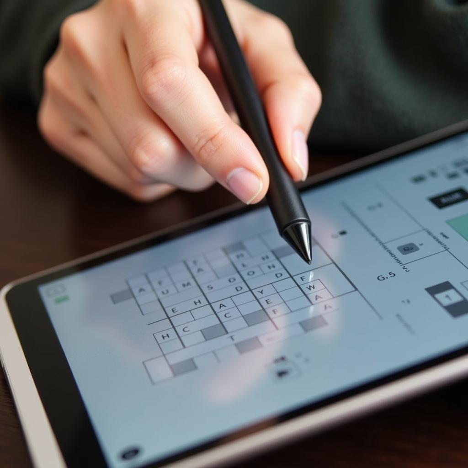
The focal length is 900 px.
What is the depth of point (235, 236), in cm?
30.2
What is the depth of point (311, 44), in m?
0.363
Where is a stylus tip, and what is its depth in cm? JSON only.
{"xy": [300, 239], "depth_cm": 27.1}
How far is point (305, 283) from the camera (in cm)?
27.5
